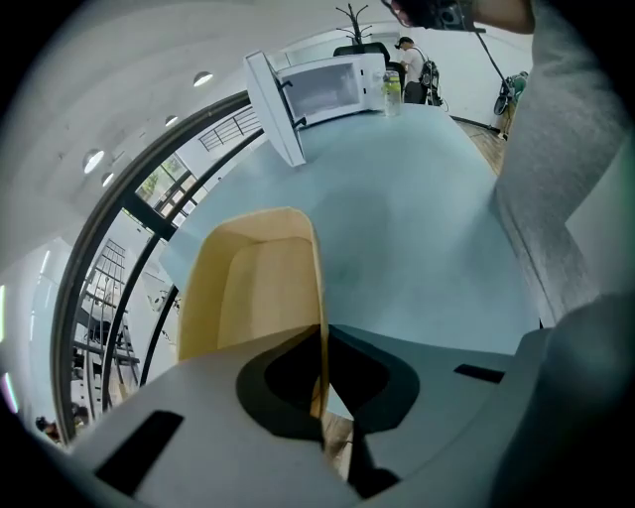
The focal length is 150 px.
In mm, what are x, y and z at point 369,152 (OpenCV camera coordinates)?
(115, -227, 294)

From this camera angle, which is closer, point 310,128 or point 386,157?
point 386,157

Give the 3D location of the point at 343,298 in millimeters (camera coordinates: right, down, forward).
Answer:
(27, 50, 157)

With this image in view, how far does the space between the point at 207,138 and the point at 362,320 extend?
748.6cm

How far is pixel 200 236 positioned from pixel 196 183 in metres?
0.380

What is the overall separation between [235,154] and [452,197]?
814mm

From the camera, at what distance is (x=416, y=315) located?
0.129m

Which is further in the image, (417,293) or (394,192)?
(394,192)

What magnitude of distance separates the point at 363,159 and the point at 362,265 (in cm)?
24.5

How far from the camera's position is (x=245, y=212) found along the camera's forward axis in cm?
28.5

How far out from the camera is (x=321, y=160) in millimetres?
317

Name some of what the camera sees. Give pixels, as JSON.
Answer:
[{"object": "container", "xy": [252, 289]}]

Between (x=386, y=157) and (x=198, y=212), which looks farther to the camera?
(x=198, y=212)

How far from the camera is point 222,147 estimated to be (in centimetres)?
454.0

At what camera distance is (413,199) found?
0.649 feet

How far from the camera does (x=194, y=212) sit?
0.384 meters

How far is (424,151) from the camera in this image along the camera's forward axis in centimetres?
25.8

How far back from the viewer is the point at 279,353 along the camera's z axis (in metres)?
0.067
